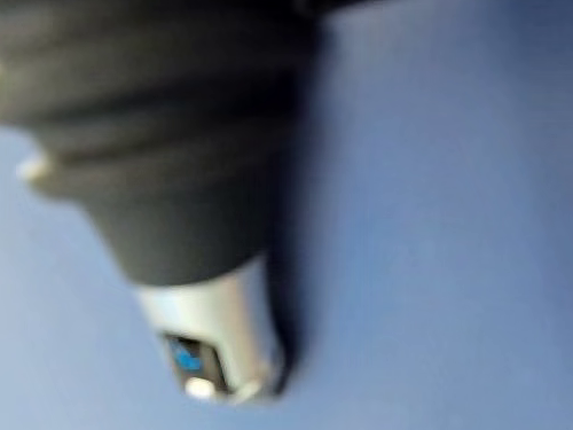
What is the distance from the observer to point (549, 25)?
68 millimetres

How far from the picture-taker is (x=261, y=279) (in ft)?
0.29

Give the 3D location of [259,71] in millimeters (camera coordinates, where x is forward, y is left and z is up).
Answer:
(60, 5, 25)

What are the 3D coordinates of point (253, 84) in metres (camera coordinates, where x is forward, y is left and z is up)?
(0.061, 0.006, 0.023)

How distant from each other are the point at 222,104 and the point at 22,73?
0.03m

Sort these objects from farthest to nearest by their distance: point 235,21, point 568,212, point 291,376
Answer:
point 291,376, point 568,212, point 235,21

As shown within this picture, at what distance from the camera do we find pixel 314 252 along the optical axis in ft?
0.28

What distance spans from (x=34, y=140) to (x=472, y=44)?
0.09 metres

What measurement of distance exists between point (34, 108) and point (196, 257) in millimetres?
37

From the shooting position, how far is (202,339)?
7.9 centimetres

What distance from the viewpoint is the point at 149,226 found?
6.6 centimetres

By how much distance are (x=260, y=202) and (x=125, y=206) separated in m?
0.03

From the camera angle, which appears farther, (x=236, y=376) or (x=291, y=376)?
(x=291, y=376)

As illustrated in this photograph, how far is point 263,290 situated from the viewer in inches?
3.47

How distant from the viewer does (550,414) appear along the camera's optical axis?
0.306ft

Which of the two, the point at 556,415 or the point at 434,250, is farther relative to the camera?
the point at 556,415

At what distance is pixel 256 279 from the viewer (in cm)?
8.4

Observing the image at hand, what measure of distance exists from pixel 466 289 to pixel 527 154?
0.117ft

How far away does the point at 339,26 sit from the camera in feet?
0.20

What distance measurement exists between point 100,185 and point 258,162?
0.095ft

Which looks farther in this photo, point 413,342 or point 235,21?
point 413,342

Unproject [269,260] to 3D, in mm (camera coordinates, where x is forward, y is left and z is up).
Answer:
(92, 4, -12)

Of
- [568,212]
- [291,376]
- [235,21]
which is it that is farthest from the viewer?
[291,376]
